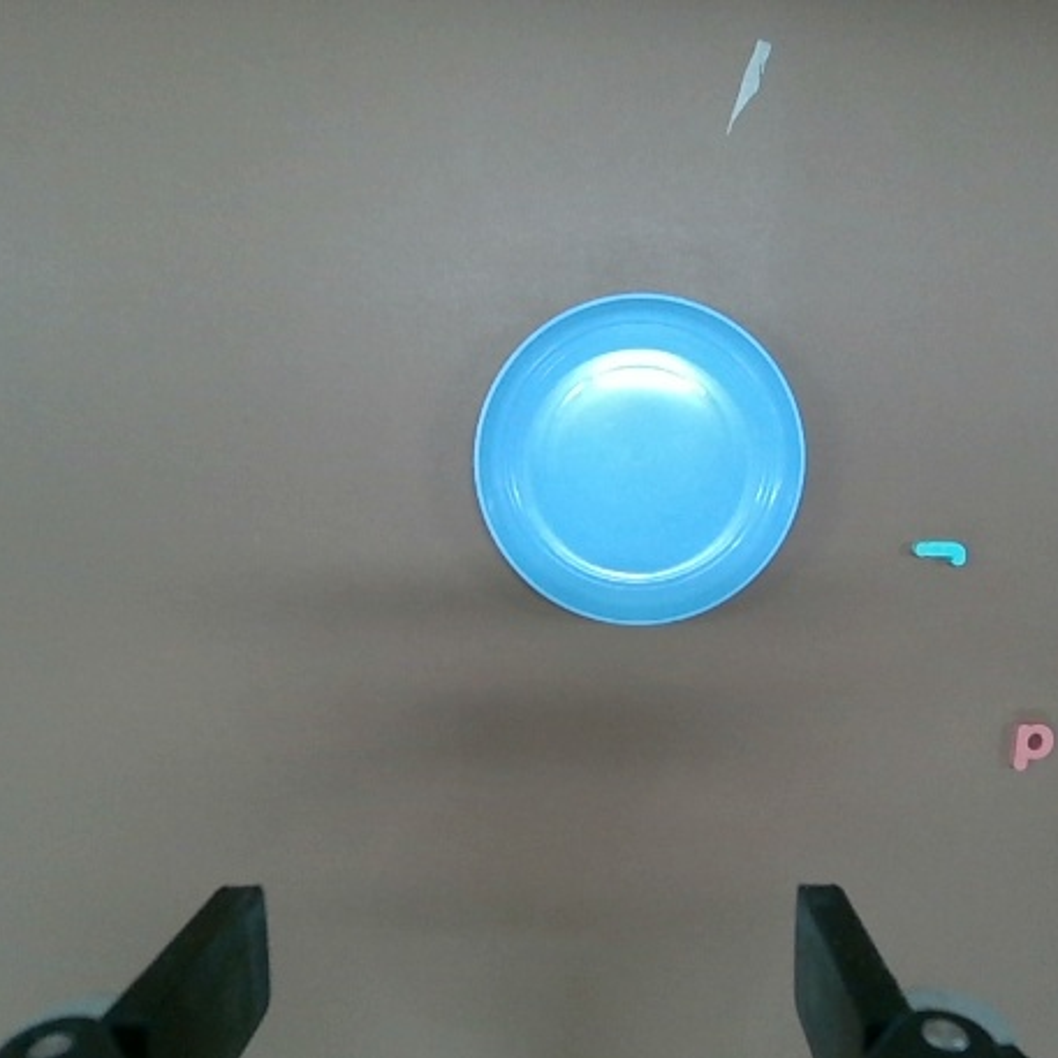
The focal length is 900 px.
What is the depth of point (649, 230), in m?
0.536
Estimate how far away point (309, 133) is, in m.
0.524
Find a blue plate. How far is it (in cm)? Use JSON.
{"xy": [637, 438], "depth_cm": 54.7}
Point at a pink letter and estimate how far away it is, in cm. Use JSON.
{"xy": [1033, 746], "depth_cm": 59.4}
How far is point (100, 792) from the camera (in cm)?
59.4
